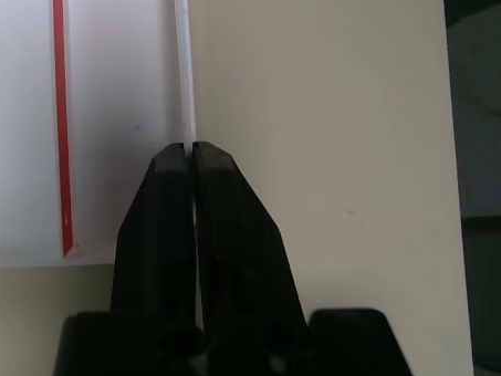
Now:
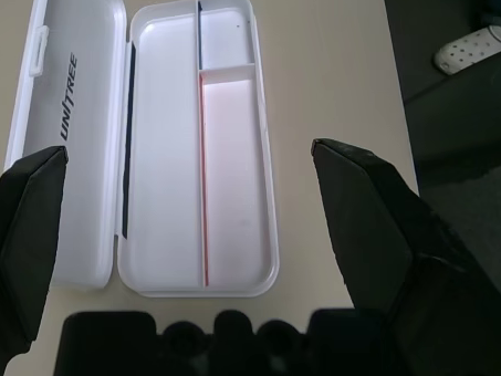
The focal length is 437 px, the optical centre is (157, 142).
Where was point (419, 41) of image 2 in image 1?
out of view
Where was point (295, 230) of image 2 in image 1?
[230, 139]
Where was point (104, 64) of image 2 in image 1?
out of view
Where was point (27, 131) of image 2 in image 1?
out of view
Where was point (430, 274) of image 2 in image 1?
on the gripper
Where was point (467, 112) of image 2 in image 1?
out of view
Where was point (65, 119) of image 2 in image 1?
out of view
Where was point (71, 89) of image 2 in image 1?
out of view
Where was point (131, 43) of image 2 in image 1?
out of view
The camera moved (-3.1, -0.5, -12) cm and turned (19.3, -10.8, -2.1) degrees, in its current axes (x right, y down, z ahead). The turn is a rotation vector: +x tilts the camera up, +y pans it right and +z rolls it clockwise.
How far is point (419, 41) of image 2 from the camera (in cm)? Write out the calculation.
Same point in image 1: out of view, so can't triangulate
Depth ≈ 111.4 cm
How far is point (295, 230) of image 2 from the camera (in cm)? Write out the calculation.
Same point in image 1: (230, 139)
Lens distortion: small
Corrected for the turn = (230, 139) rotated by (-19.3, 10.8, 2.1) degrees = (324, 301)
Disparity in y = 301 - 230 = 71 px
Pixels from centre = 301 - 142 = 159 px
Depth = (focal length × move down - pixels from centre × move ahead) / disparity = (437 × (-0.5) - 159 × (-12)) / 71 = (-218.5 - (-1908)) / 71 = 1689.5 / 71 = 23.8 cm
